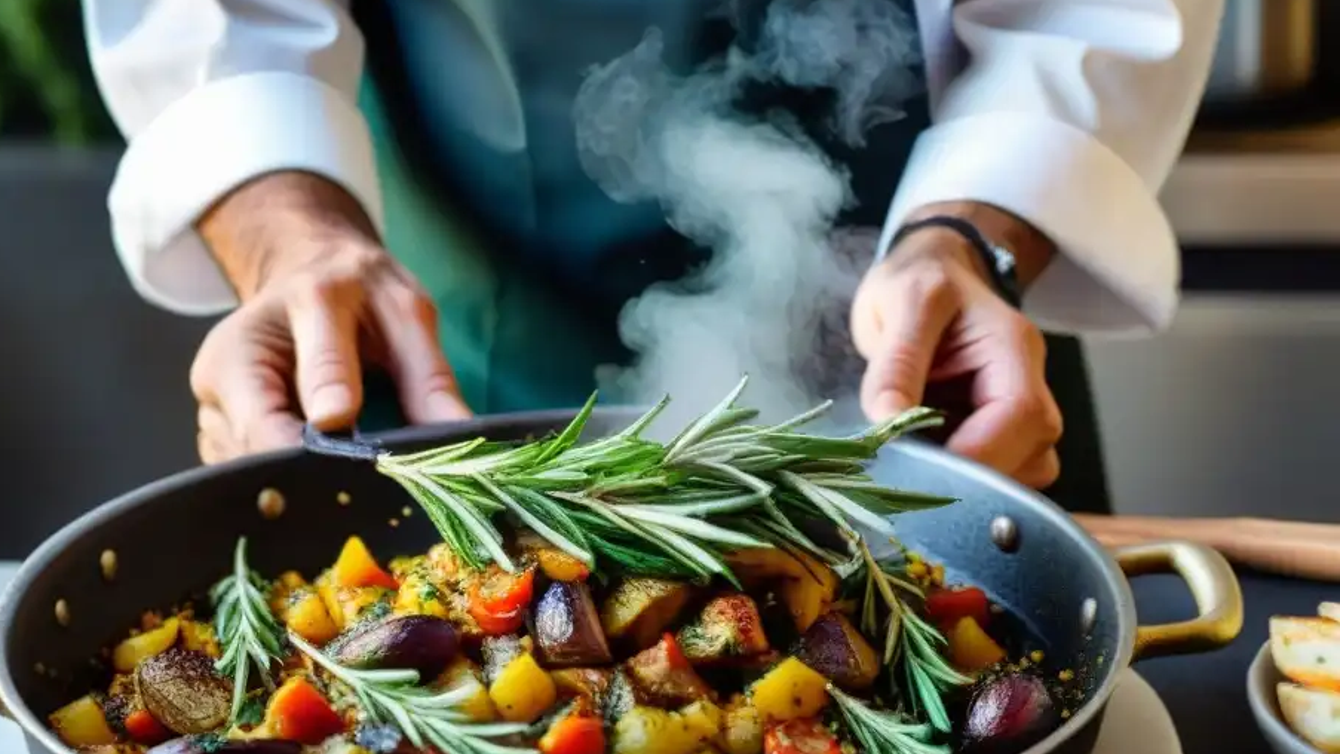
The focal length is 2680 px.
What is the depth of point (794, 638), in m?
0.841
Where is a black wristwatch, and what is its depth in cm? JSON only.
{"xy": [981, 250], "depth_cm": 106.8}
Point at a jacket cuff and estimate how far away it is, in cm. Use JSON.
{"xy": [1064, 210], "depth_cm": 111.6}
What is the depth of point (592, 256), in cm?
120.7
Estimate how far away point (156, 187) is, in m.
1.164
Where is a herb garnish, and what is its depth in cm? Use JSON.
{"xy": [656, 489], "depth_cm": 85.2}
